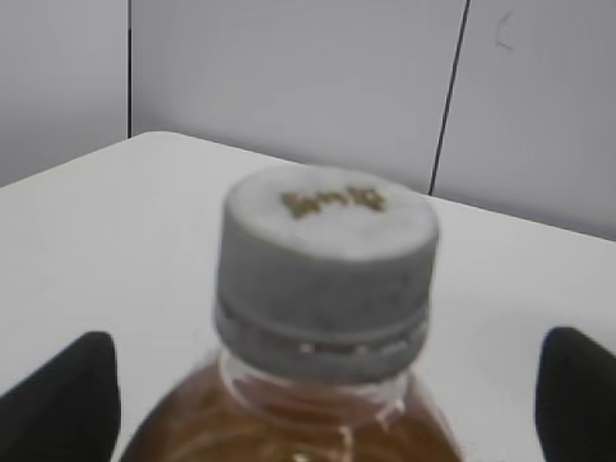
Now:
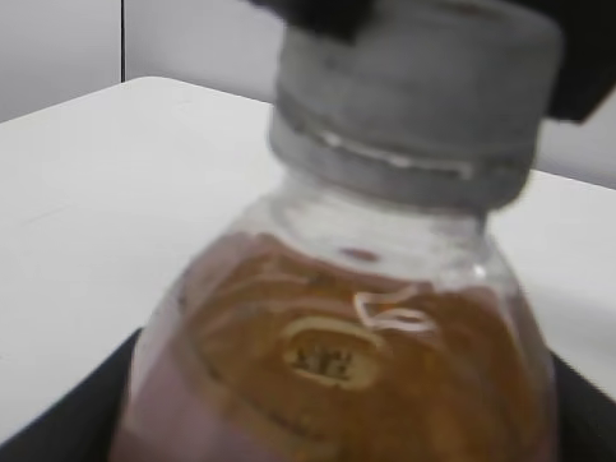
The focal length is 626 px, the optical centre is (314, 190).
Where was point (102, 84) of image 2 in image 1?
[107, 138]
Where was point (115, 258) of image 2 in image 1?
[116, 320]
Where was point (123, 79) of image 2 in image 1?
[129, 132]
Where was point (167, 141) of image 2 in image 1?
[169, 196]
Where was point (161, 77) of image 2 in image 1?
[164, 130]
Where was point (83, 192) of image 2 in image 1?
[86, 251]
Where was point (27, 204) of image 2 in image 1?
[31, 266]
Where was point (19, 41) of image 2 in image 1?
[27, 100]
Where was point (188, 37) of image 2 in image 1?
[190, 92]
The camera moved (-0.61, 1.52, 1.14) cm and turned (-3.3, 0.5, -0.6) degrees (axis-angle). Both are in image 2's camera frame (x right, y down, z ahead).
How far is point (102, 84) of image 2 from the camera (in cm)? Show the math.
Same point in image 1: (107, 138)
Lens distortion: small
Corrected for the turn = (107, 138) rotated by (3.3, -0.5, 0.6) degrees = (100, 99)
Disparity in y = 99 - 84 = 15 px
Pixels from centre = 99 - 190 = -91 px
Depth = (focal length * move down - pixels from centre * move ahead) / disparity = (626 * 1.52 - (-91) * 1.14) / 15 = (951.52 - (-103.74)) / 15 = 1055.26 / 15 = 70.4 cm
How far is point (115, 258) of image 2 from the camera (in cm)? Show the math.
Same point in image 1: (116, 320)
Lens distortion: small
Corrected for the turn = (116, 320) rotated by (3.3, -0.5, 0.6) degrees = (111, 281)
Disparity in y = 281 - 258 = 23 px
Pixels from centre = 281 - 190 = 91 px
Depth = (focal length * move down - pixels from centre * move ahead) / disparity = (626 * 1.52 - 91 * 1.14) / 23 = (951.52 - 103.74) / 23 = 847.78 / 23 = 36.9 cm
